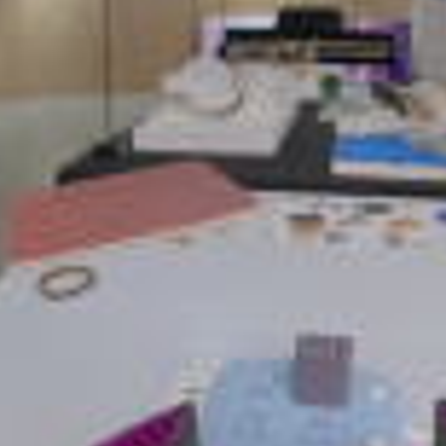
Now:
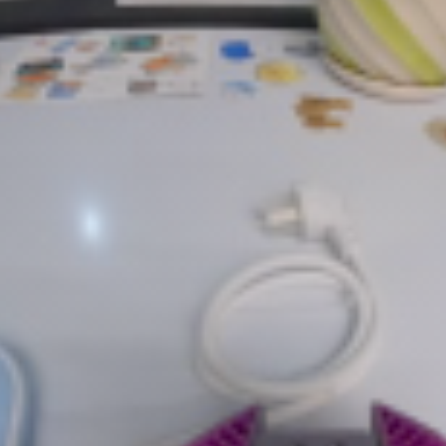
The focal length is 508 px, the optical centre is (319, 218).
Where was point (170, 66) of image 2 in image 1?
[407, 226]
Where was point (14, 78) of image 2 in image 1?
[288, 224]
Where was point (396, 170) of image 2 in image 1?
out of view
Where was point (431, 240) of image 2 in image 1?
out of view
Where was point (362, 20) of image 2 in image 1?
out of view
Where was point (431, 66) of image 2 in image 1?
out of view
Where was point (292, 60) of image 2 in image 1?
out of view
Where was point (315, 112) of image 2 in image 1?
out of view
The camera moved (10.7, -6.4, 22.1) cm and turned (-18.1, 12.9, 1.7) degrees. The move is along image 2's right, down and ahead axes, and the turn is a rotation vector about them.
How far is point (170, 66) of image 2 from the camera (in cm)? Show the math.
In image 1: (407, 226)
Lens distortion: too large to triangulate
Estimated depth ≈ 46.9 cm
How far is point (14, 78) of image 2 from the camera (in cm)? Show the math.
In image 1: (288, 224)
Lens distortion: too large to triangulate
Estimated depth ≈ 43.2 cm
